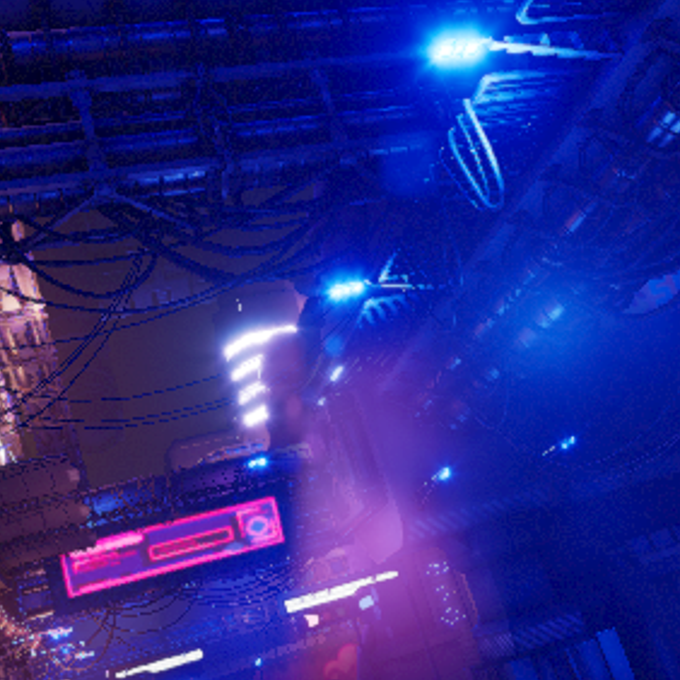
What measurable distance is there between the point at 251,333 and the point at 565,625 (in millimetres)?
55095

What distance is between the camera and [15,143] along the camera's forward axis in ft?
52.7

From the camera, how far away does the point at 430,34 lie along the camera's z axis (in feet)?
62.6

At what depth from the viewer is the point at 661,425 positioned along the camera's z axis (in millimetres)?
29701

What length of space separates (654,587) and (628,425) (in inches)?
246

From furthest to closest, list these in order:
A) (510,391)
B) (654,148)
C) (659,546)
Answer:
(659,546)
(510,391)
(654,148)

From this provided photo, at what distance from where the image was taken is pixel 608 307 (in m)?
19.4

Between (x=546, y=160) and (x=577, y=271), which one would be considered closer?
(x=546, y=160)

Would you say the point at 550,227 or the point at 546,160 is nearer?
the point at 546,160

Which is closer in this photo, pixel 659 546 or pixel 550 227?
pixel 550 227

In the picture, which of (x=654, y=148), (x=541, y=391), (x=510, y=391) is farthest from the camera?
(x=541, y=391)

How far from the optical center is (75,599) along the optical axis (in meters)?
40.2

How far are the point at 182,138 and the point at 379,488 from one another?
46.8 ft

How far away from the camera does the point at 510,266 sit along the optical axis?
19.0 meters

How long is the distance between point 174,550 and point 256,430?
31.7 meters

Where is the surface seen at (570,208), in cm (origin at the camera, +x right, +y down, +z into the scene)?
(487, -269, 1714)

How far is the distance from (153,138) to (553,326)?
11.0m

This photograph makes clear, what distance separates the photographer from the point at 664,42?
13.0 metres

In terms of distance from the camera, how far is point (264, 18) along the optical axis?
18.0m

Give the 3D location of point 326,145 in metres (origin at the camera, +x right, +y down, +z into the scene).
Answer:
(-0.31, -3.90, 16.49)

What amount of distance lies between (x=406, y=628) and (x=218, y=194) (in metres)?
33.8

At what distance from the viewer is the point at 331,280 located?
114ft

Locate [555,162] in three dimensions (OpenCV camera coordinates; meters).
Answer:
(4.22, -3.39, 15.96)
